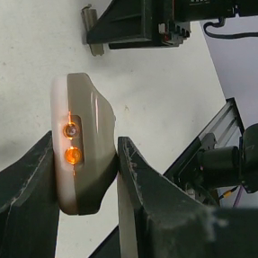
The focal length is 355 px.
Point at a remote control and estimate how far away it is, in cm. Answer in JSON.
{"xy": [85, 178], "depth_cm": 11.5}
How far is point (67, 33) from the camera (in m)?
0.39
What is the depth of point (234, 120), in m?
0.81
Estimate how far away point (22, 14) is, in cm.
34.0
